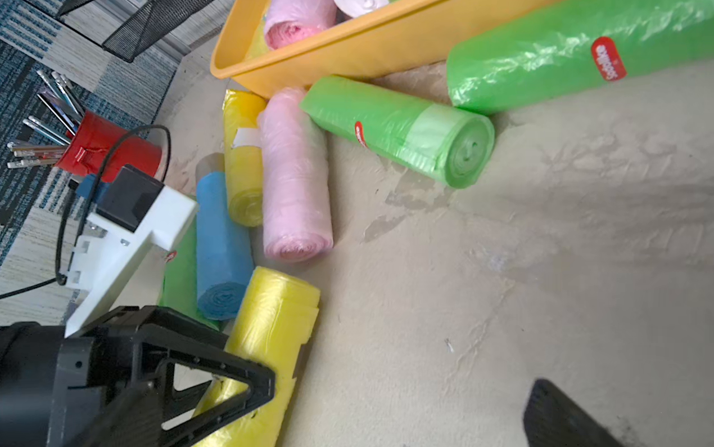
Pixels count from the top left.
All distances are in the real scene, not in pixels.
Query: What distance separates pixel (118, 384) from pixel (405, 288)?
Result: 16.3 centimeters
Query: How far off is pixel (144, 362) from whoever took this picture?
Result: 19.6 centimeters
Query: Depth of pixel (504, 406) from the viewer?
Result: 18.6 centimeters
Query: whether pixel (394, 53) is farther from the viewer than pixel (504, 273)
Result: Yes
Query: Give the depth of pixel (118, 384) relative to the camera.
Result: 19.3 centimeters
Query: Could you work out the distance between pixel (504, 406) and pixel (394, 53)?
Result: 21.3 centimeters
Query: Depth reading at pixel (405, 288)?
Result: 24.0 centimeters
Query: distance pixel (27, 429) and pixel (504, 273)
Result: 24.9 centimeters
